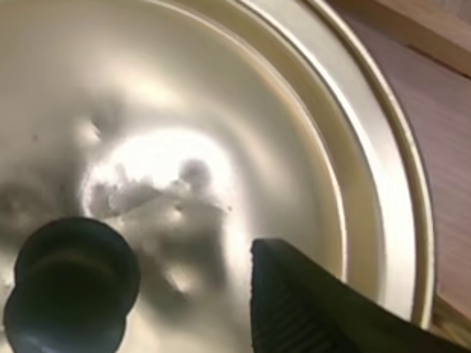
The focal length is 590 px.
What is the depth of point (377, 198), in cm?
14.3
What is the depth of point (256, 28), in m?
0.139
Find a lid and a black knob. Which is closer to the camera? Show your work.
Lid: at (187, 72), depth: about 14.1 cm
Black knob: at (73, 292), depth: about 11.3 cm
Comparison: 11.3 < 14.1
Closer to the camera: black knob
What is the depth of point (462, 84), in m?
0.215
